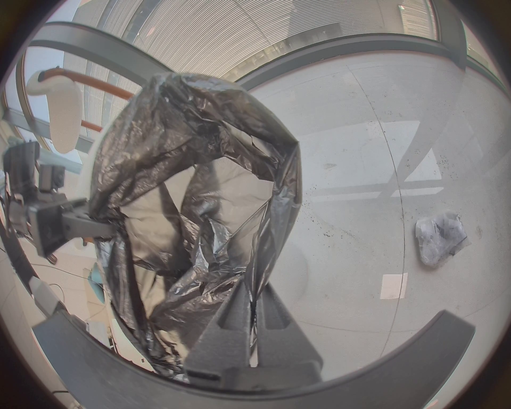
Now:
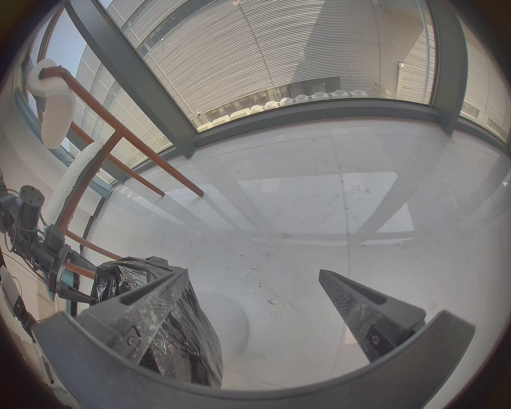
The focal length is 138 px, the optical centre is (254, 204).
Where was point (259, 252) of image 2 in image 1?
[306, 185]
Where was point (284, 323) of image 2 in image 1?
[345, 253]
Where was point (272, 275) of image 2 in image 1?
[324, 205]
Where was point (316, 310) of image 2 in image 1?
[376, 232]
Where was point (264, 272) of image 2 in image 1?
[315, 203]
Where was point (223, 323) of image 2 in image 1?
[279, 267]
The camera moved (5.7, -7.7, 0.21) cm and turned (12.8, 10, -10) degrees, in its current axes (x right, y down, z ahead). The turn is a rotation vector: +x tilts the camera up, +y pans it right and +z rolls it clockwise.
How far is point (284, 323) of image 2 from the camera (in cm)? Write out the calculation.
Same point in image 1: (345, 253)
Lens distortion: too large to triangulate
Depth by eye ≈ 24.1 cm
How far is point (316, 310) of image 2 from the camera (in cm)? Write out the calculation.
Same point in image 1: (376, 232)
Lens distortion: too large to triangulate
Depth by eye ≈ 23.0 cm
